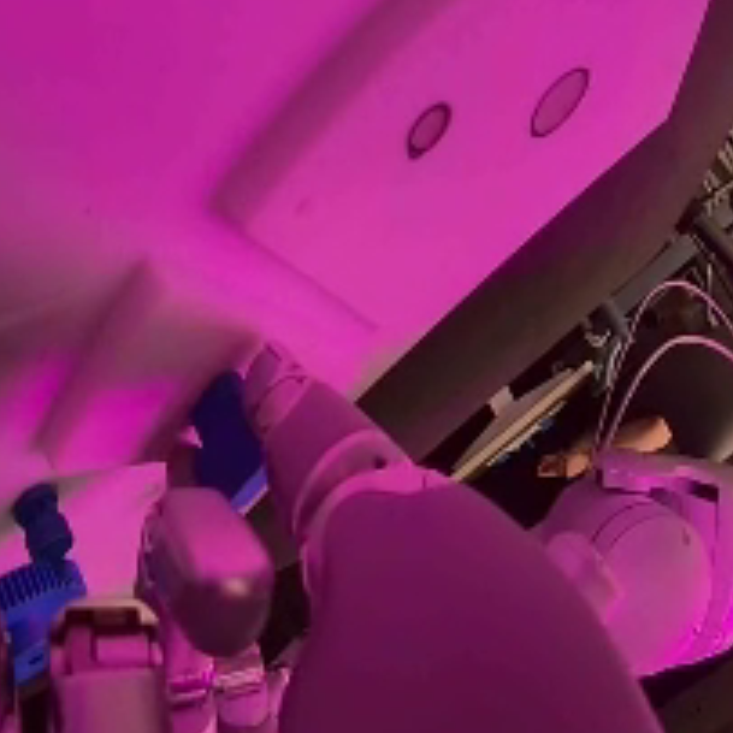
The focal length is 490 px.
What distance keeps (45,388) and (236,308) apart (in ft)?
0.159

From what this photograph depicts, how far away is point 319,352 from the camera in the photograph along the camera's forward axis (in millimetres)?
173

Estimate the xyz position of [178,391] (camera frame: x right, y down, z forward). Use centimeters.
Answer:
(-4.9, 0.4, 12.4)

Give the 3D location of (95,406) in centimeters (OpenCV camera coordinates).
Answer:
(-6.2, 0.4, 10.2)

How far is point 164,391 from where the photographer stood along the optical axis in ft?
0.390

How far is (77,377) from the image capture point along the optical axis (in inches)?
3.90

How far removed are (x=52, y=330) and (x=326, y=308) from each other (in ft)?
0.284

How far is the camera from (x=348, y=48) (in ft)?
0.293

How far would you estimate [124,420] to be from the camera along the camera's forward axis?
0.114m

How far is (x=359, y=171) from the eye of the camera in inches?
4.35

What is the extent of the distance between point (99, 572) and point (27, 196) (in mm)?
164

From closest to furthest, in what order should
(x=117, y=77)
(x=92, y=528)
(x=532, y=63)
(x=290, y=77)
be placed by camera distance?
(x=117, y=77) → (x=290, y=77) → (x=532, y=63) → (x=92, y=528)

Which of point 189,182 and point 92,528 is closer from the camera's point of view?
point 189,182

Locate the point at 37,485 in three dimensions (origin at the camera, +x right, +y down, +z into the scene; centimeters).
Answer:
(-9.1, 2.1, 11.4)

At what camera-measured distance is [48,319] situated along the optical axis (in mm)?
85

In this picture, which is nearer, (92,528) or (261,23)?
(261,23)

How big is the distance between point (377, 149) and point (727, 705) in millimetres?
3293

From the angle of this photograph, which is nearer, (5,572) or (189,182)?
(189,182)

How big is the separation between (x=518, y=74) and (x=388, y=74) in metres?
0.042

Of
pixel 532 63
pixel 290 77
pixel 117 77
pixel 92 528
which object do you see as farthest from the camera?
pixel 92 528

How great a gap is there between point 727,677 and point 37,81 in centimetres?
355.6

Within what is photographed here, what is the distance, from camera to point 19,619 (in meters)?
0.127

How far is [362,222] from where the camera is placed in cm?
12.6
